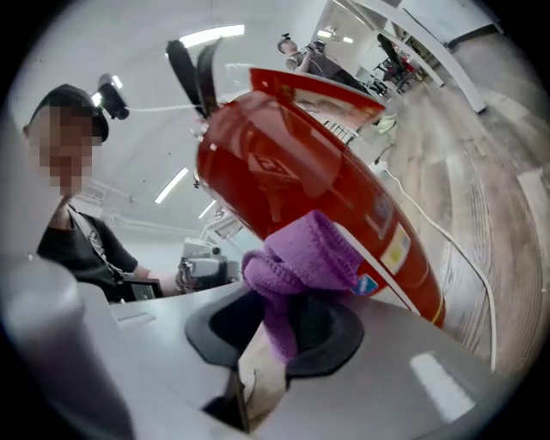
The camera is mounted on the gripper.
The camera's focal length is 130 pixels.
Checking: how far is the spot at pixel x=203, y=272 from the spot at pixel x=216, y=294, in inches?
about 4.6 in
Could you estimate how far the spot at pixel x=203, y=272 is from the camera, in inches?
about 6.5 in
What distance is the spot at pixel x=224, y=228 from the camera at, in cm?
about 148.5 cm
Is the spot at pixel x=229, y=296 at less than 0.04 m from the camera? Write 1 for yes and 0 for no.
0
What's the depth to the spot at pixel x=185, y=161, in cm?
about 350.3 cm
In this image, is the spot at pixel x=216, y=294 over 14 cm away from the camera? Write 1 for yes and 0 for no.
0
